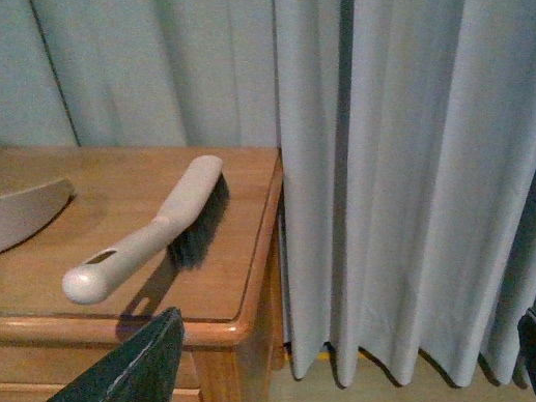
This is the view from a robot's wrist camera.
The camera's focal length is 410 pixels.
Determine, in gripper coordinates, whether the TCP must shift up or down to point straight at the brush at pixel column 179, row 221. down
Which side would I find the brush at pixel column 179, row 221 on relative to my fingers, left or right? left
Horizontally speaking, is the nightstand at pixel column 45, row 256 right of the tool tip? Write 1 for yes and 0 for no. 0
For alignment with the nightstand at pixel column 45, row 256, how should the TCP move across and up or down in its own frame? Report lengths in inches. left 11.1; down 6.4
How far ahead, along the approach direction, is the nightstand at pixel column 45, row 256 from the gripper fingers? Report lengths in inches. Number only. 10.7
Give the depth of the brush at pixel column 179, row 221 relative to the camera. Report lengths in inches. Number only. 15.0
